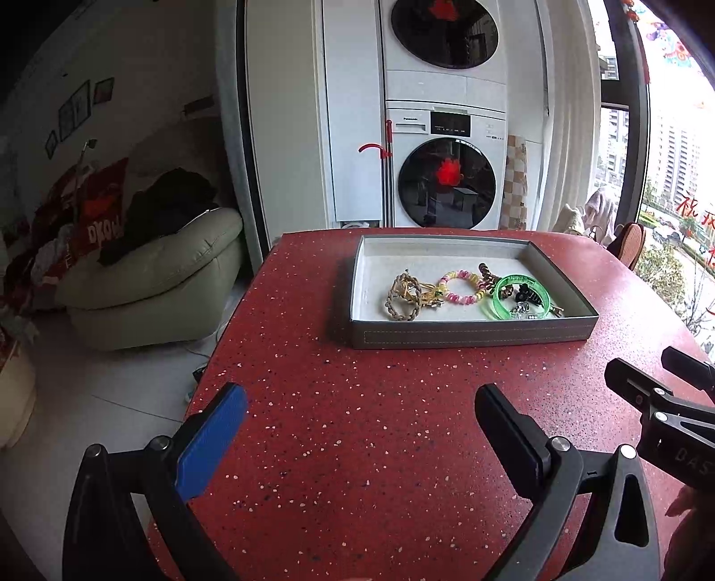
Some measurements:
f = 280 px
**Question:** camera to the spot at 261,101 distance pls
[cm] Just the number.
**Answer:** 74.9

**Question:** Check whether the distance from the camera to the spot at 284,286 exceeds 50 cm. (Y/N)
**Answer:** N.

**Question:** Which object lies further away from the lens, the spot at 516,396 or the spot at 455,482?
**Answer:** spot at 516,396

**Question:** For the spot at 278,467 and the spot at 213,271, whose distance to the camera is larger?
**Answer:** spot at 213,271

